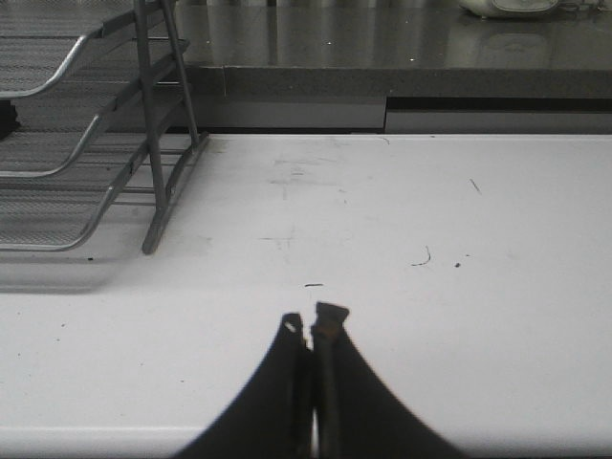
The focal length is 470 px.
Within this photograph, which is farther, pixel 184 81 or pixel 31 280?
pixel 184 81

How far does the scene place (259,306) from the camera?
37.0 cm

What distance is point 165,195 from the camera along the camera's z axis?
1.557ft

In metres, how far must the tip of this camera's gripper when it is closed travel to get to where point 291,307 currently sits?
0.26

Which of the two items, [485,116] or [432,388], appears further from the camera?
[485,116]

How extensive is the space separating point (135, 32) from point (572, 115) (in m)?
0.59

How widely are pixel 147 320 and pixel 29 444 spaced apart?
106 millimetres

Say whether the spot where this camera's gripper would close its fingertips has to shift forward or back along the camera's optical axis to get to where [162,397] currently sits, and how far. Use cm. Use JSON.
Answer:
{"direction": "forward", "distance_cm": 18.0}

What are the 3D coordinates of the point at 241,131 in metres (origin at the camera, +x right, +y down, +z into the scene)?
(-0.090, -0.127, 0.689)

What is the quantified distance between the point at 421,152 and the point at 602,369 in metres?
0.37

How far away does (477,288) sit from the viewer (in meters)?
0.39

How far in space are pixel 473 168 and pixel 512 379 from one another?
1.094ft

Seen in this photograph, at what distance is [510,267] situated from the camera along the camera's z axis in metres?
0.41

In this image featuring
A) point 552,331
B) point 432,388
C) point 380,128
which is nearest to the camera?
point 432,388

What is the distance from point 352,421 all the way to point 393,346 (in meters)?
0.28

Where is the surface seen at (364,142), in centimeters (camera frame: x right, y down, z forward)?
(8.6, -10.6, 66.0)

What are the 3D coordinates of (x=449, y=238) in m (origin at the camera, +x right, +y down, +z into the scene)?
(0.141, 0.019, 0.453)

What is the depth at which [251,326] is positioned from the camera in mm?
351

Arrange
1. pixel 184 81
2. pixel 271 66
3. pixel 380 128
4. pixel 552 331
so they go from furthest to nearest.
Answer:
pixel 380 128, pixel 271 66, pixel 184 81, pixel 552 331

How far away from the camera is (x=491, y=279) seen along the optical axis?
399mm

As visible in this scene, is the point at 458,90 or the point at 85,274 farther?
the point at 458,90

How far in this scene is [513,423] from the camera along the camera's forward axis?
0.928 ft

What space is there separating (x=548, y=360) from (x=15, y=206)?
0.50 meters

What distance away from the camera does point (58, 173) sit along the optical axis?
0.34 metres

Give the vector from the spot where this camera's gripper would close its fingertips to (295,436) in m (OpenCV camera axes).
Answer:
(-0.004, -0.001, -0.049)

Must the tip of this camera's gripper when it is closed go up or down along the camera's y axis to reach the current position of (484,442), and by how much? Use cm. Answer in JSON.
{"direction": "down", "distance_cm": 9.7}

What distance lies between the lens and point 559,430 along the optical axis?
0.28 m
